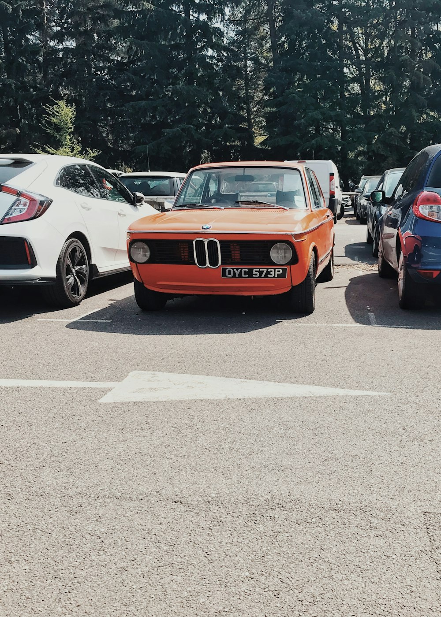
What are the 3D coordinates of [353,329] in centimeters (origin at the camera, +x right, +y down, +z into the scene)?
(125, 20, 646)

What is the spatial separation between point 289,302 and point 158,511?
463 centimetres

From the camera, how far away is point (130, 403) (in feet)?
14.2

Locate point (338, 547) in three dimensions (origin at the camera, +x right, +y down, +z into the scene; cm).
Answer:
(44, 90, 259)

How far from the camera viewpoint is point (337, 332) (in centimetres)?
634

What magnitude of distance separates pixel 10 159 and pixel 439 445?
19.2 ft

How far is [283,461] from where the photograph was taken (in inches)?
133

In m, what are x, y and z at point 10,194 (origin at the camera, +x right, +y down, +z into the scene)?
(-2.18, -1.18, 7.13)

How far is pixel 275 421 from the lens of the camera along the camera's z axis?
3959 millimetres

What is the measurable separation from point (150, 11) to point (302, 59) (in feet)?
35.5

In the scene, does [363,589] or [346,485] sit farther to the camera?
[346,485]

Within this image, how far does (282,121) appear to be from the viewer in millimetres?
46500

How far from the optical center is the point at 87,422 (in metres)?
3.97

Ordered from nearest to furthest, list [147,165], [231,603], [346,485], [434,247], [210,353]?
[231,603] → [346,485] → [210,353] → [434,247] → [147,165]

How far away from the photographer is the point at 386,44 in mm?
48312

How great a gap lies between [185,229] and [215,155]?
4239 centimetres

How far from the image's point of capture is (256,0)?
165 feet

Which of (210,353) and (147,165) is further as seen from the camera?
(147,165)

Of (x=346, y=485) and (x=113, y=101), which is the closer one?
(x=346, y=485)

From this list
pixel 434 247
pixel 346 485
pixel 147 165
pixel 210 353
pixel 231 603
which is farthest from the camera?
pixel 147 165

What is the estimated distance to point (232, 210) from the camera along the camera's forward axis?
7.43 metres

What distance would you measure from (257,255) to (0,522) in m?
4.25

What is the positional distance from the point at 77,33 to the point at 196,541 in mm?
49305
